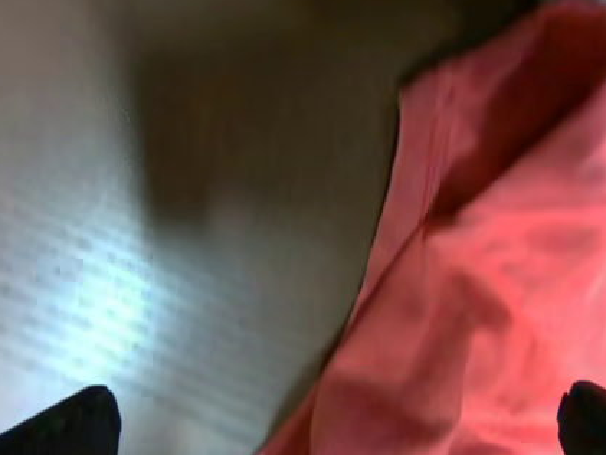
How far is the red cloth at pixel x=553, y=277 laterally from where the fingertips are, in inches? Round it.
My estimate is 3 in to the right.
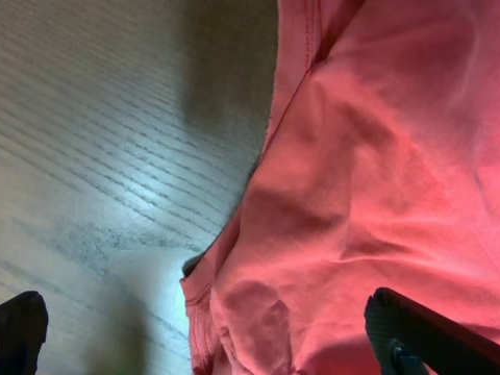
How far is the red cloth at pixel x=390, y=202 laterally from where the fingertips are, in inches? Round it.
My estimate is 4 in to the right.
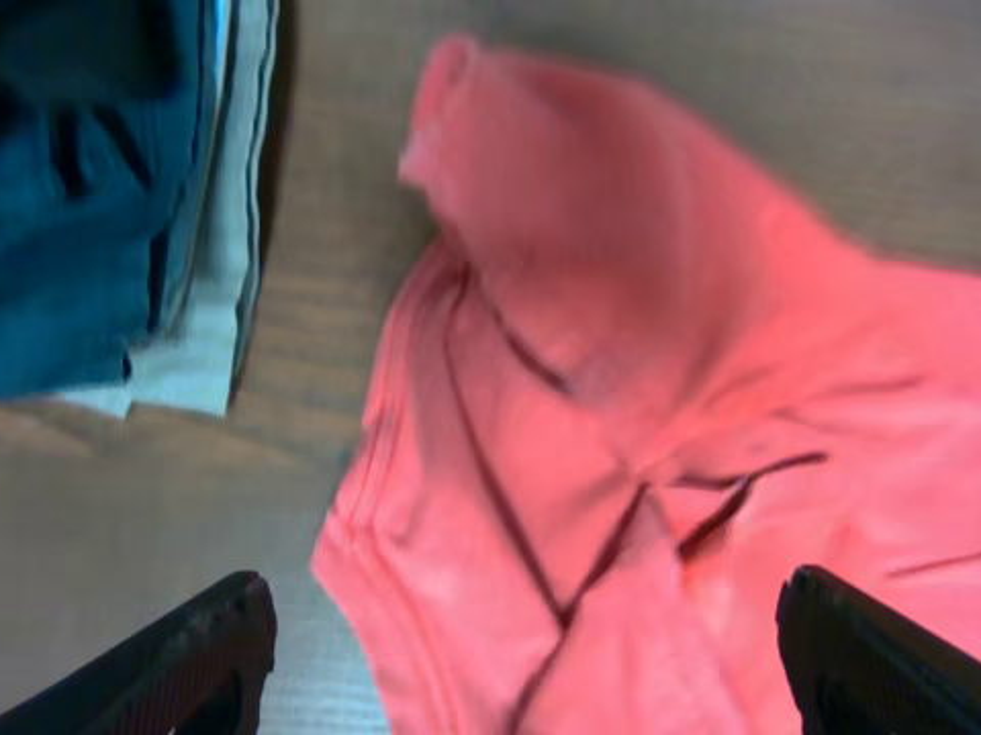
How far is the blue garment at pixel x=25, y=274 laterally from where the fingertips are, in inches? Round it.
My estimate is 6 in to the left.
